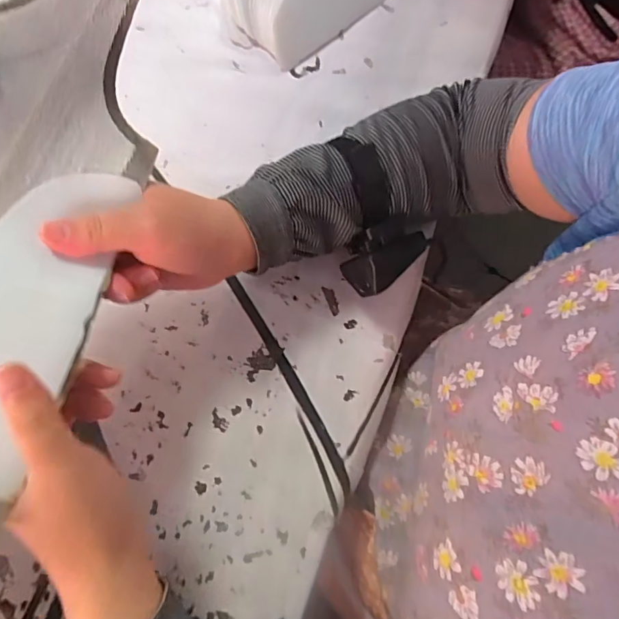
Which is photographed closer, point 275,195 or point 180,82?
point 275,195

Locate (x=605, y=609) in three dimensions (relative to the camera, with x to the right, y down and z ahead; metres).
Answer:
(0.111, 0.113, 0.224)

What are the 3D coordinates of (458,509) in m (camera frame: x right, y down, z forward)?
(0.075, 0.103, 0.286)

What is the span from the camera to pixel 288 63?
17.88 inches

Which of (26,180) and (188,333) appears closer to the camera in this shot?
(26,180)

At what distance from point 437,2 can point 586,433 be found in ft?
1.65

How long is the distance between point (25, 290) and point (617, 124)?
335 millimetres

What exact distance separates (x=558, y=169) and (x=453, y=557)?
0.23 m

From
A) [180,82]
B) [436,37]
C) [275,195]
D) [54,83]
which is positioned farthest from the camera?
[436,37]

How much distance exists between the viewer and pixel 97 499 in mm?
228

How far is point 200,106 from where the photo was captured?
1.374 feet

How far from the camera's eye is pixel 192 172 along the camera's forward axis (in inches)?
15.61

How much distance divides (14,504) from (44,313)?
0.09 m

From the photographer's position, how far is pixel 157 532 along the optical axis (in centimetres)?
31.7

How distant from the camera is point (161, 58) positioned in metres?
0.43

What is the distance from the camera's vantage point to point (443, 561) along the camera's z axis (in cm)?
28.7

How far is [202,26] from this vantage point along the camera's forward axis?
1.466ft

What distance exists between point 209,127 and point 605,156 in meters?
0.30

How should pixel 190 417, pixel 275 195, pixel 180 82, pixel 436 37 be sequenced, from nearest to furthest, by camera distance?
pixel 275 195 < pixel 190 417 < pixel 180 82 < pixel 436 37

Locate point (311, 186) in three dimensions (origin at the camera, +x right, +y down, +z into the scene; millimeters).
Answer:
(-1, -85, 312)

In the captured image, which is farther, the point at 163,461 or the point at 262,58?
the point at 262,58

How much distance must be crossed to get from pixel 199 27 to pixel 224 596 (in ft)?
1.62

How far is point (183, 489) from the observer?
32.7 centimetres
